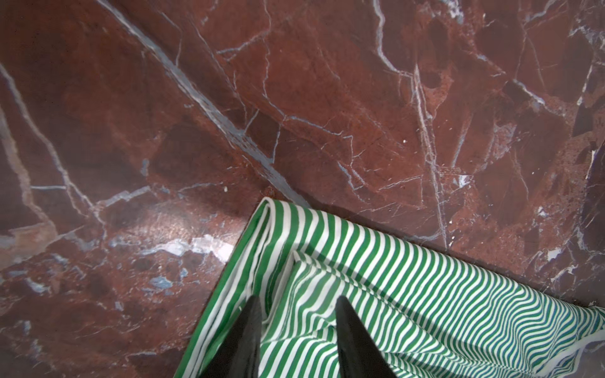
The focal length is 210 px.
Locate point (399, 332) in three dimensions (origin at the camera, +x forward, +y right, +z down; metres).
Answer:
(0.170, 0.079, 0.108)

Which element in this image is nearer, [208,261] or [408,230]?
[208,261]

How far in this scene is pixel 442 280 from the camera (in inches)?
6.97

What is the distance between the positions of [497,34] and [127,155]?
22.9 cm

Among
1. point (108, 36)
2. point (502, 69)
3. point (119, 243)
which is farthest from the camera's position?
point (502, 69)

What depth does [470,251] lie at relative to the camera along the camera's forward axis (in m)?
0.190

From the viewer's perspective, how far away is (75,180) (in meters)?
0.101

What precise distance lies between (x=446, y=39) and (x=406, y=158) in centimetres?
7.0

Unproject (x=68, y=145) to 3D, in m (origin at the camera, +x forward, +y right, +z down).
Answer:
(0.097, -0.106, -0.018)

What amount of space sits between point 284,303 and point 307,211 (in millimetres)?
51

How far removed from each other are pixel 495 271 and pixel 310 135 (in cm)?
22.9

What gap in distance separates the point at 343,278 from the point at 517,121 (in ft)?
0.573

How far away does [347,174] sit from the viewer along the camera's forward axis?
5.40 inches

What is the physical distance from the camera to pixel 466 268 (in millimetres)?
182

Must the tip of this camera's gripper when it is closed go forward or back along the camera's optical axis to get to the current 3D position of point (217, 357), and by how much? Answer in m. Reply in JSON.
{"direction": "back", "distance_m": 0.031}

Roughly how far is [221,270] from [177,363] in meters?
0.072

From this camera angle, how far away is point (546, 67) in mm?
155

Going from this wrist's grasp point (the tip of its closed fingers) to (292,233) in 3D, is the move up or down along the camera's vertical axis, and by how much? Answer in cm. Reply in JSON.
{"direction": "up", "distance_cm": 2.6}

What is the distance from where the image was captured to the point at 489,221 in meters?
0.185

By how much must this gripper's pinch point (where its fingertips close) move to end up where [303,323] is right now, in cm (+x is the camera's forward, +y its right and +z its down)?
(4.1, 0.2, 3.0)

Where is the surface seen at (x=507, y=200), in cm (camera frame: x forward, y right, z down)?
(18.4, 17.9, 1.0)

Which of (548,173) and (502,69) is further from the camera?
(548,173)

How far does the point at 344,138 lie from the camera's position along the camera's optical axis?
130mm

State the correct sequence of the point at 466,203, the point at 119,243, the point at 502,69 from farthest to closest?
1. the point at 466,203
2. the point at 502,69
3. the point at 119,243

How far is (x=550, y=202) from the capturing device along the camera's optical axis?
0.658 ft

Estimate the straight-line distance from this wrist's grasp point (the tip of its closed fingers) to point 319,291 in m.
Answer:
0.039

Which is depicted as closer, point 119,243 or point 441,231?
point 119,243
